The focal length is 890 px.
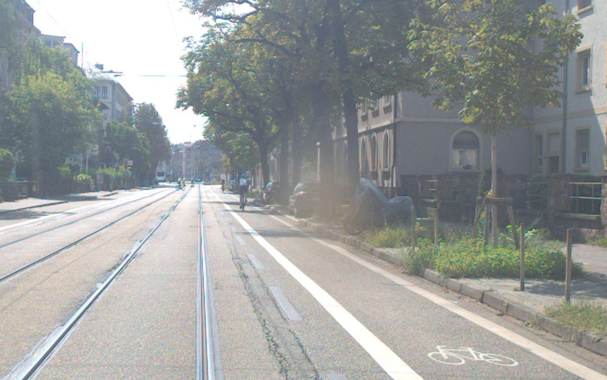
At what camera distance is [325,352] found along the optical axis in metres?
8.16

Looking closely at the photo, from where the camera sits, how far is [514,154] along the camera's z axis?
41.6 meters

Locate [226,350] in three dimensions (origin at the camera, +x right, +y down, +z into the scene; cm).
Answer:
(-70, 138, 808)

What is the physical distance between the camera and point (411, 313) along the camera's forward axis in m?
11.0

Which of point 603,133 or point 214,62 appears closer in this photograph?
point 603,133

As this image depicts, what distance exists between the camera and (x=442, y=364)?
7.98 meters

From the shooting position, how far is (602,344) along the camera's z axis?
9.18m

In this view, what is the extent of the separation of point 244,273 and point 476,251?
3929mm

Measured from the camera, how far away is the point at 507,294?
40.2 feet

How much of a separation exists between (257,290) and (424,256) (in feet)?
15.0

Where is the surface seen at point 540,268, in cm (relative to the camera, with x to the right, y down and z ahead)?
(377, 119, 1468)

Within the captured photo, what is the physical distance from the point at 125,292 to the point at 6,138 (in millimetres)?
53820

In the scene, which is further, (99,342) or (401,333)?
(401,333)

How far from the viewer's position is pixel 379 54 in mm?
31369

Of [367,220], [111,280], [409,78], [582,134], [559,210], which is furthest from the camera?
[582,134]

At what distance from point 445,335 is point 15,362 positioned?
14.8 ft

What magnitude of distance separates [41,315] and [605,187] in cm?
1477

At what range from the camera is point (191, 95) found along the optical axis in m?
63.1

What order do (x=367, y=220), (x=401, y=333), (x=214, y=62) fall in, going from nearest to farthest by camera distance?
(x=401, y=333)
(x=367, y=220)
(x=214, y=62)

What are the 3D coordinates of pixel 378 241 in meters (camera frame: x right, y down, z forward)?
(1.70, 1.12, 20.75)

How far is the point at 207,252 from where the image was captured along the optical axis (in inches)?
751

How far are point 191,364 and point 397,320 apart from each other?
3561 mm

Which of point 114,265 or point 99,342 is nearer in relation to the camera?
point 99,342
